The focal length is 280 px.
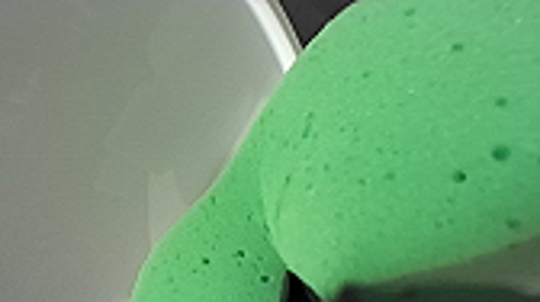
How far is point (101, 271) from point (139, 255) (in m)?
0.034

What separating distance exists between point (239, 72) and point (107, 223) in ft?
0.567

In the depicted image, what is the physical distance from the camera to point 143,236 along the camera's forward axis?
0.856ft

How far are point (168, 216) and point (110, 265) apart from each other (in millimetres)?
66

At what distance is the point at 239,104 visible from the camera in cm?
24.9

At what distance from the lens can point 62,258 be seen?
0.768 ft

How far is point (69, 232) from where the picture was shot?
0.760ft

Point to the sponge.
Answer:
[403, 152]

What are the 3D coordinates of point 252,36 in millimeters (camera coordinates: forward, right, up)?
(221, -8, 92)

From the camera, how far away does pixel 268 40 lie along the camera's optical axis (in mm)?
225

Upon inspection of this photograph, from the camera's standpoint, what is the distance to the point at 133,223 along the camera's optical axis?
9.99 inches

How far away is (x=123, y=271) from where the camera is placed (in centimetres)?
26.2

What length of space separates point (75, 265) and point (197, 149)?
0.144 metres

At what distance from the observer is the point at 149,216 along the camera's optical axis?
0.850 feet

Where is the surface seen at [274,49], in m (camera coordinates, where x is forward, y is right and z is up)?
(0.230, 0.010, 0.085)
